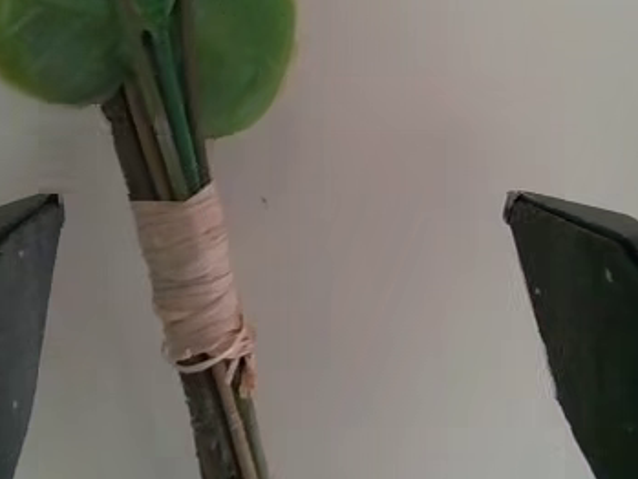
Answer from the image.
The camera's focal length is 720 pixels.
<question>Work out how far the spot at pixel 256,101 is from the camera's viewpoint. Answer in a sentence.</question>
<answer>Relative to the camera, the spot at pixel 256,101 sits at a depth of 10.9 cm.</answer>
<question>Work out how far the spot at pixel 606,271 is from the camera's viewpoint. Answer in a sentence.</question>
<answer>Relative to the camera, the spot at pixel 606,271 sits at a depth of 8.5 cm.</answer>
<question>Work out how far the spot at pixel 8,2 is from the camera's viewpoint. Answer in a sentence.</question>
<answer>Relative to the camera, the spot at pixel 8,2 sits at a depth of 9.1 cm.</answer>
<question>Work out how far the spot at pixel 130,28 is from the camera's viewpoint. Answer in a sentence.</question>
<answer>Relative to the camera, the spot at pixel 130,28 sits at a depth of 9.3 cm.</answer>
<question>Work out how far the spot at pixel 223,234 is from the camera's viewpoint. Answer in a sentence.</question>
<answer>Relative to the camera, the spot at pixel 223,234 sits at a depth of 10.9 cm.</answer>
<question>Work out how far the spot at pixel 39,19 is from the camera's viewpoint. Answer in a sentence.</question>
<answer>Relative to the camera, the spot at pixel 39,19 sits at a depth of 9.2 cm.</answer>
